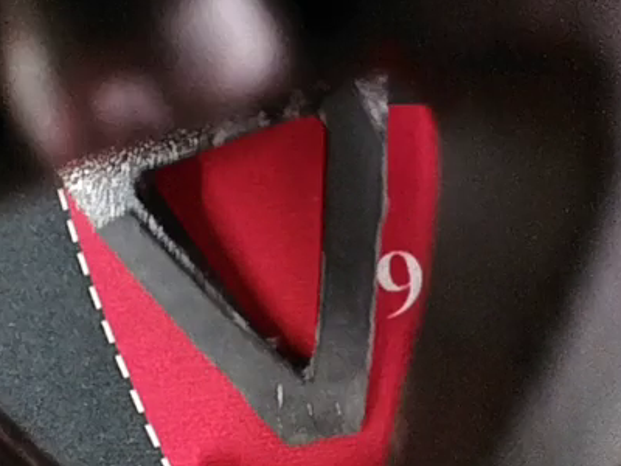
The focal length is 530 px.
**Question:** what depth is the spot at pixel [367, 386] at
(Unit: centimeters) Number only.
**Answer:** 9.8

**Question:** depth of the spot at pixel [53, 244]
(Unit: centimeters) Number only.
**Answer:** 10.2

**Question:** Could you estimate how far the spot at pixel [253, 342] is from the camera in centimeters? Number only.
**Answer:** 9.6

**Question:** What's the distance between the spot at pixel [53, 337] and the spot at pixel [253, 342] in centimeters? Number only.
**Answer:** 4.3

